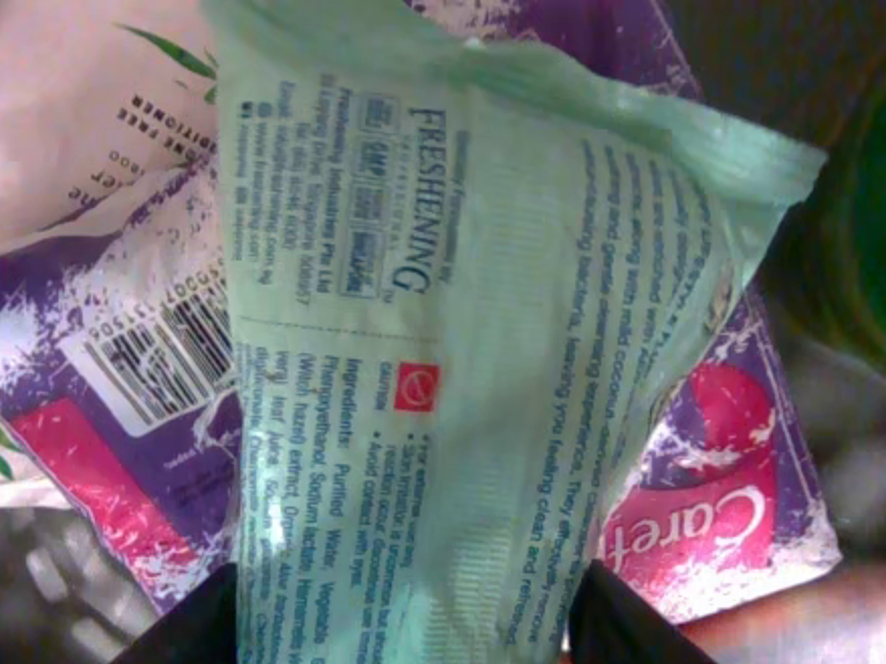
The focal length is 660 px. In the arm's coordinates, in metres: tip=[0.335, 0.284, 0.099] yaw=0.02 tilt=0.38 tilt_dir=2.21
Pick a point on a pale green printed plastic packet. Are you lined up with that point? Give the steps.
Pale green printed plastic packet: at (501, 218)
Going straight down, the gripper lands at: (409, 596)
Offset right in the picture: about 0.013 m
Offset up in the picture: about 0.053 m
Picture right, in the arm's axes = (cos(yaw), sin(yaw)) = (cos(0.02), sin(0.02)) = (1.000, 0.020)
Picture up, in the arm's axes = (-sin(yaw), cos(yaw)) = (-0.020, 1.000)
Move = offset right * picture right + offset up * picture up = 0.013 * (1.000, 0.020) + 0.053 * (-0.020, 1.000) = (0.012, 0.053) m
Target = tip + move = (0.335, 0.284) + (0.012, 0.053) = (0.347, 0.337) m
Length of the move = sqrt(0.012^2 + 0.053^2) = 0.054 m
Lined up (within 0.02 m)? 0.054 >= 0.02, so no
